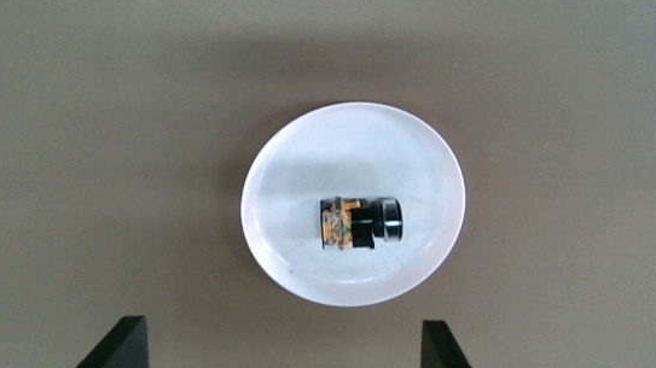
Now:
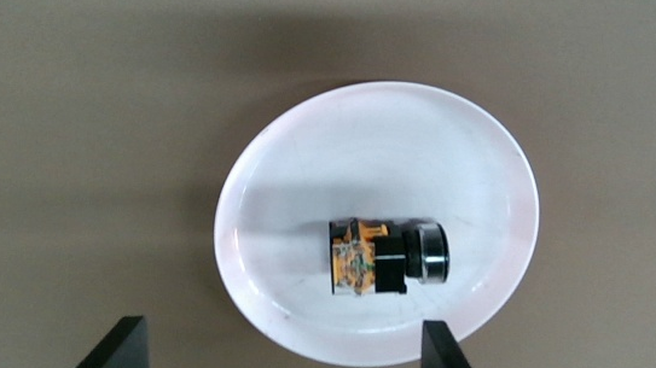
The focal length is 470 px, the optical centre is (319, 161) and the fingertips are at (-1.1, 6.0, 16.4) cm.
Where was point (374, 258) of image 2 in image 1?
[351, 223]
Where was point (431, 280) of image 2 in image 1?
[391, 238]
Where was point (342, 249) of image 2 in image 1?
[329, 216]
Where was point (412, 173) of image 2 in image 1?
[378, 164]
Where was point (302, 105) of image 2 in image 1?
[299, 119]
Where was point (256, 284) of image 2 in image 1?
[270, 245]
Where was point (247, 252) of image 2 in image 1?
[263, 223]
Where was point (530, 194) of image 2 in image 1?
[459, 180]
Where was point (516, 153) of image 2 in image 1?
[448, 153]
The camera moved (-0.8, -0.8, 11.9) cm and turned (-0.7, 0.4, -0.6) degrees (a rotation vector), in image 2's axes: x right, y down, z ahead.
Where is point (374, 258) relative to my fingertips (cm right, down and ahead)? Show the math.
Same point in image 1: (351, 223)
Lens distortion: small
Corrected for the turn = (351, 223) rotated by (0.7, -0.4, 0.6) degrees = (347, 217)
Disparity in y = 217 - 258 = -41 px
Pixels from centre = 217 - 161 = 56 px
Depth = (focal length × move down - pixels from centre × move ahead) / disparity = (470 × (-0.8) - 56 × 11.9) / (-41) = (-376 - 666.4) / (-41) = -1042.4 / (-41) = 25.4 cm
Right of the camera = (x - centre x) × depth / focal length = (374 - 319) × 25.4 / 470 = 3.0 cm
Down from the camera = (y - centre y) × depth / focal length = (258 - 161) × 25.4 / 470 = 5.2 cm
From the fingertips = (right, down, depth) - fingertips = (3.0, 5.2, 25.4) - (-1.1, 6.0, 16.4) = (4.1, -0.8, 9.0) cm
If I closed now, would that point be between the fingertips? no
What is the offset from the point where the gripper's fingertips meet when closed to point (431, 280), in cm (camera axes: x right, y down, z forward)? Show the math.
Same point in image 1: (391, 238)
Lens distortion: small
Corrected for the turn = (391, 238) rotated by (0.7, -0.4, 0.6) degrees = (387, 233)
Disparity in y = 233 - 280 = -47 px
Pixels from centre = 233 - 161 = 72 px
Depth = (focal length × move down - pixels from centre × move ahead) / disparity = (470 × (-0.8) - 72 × 11.9) / (-47) = (-376 - 856.8) / (-47) = -1232.8 / (-47) = 26.2 cm
Right of the camera = (x - centre x) × depth / focal length = (431 - 319) × 26.2 / 470 = 6.2 cm
Down from the camera = (y - centre y) × depth / focal length = (280 - 161) × 26.2 / 470 = 6.6 cm
From the fingertips = (right, down, depth) - fingertips = (6.2, 6.6, 26.2) - (-1.1, 6.0, 16.4) = (7.3, 0.6, 9.8) cm
If I closed now, would that point be between the fingertips? no
